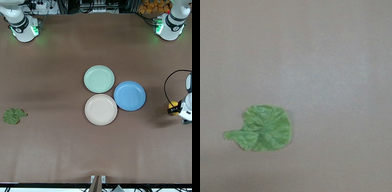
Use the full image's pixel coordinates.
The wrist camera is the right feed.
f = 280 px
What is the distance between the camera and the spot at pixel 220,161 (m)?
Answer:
0.614 m
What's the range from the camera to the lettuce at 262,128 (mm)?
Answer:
622 mm
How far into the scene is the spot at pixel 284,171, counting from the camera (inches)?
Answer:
24.4 in
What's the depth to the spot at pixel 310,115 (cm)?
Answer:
63.1 cm
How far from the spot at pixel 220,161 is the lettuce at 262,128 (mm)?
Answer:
116 mm
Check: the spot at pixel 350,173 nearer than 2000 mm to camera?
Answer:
Yes
